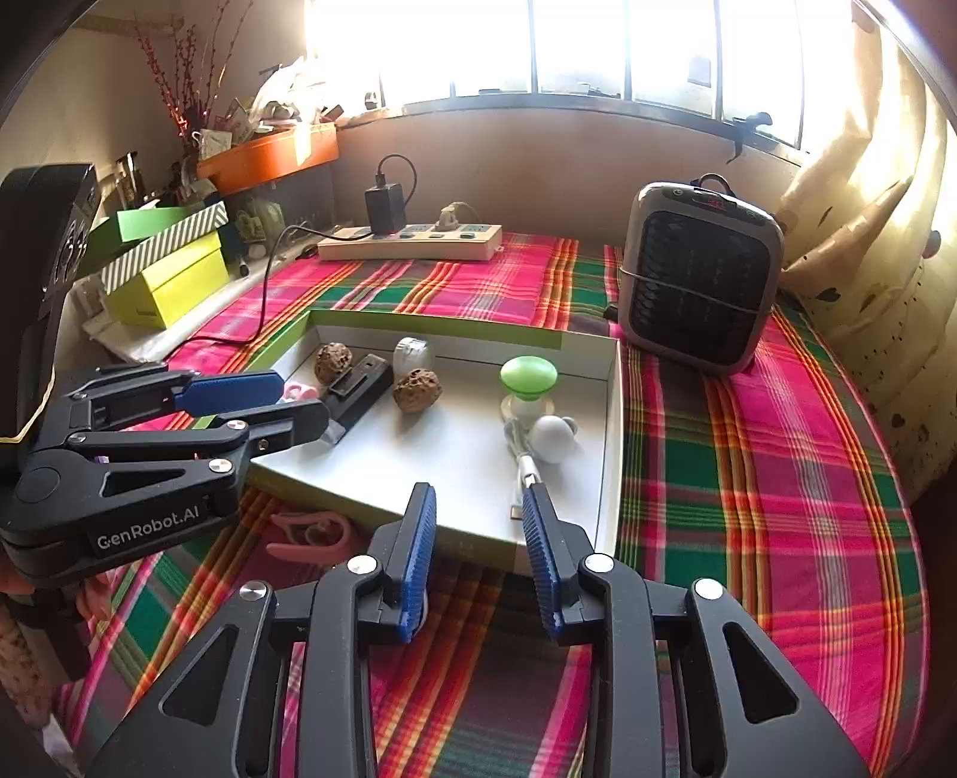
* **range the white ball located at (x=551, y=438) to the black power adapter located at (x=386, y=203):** 15.4 inches.
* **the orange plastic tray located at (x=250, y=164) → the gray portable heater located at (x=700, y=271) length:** 24.2 inches.
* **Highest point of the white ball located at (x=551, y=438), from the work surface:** 1.0 inches.
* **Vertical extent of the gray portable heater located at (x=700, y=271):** 5.0 inches.
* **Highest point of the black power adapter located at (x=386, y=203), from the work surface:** 3.7 inches.
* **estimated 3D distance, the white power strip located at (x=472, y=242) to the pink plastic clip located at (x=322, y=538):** 14.1 inches.
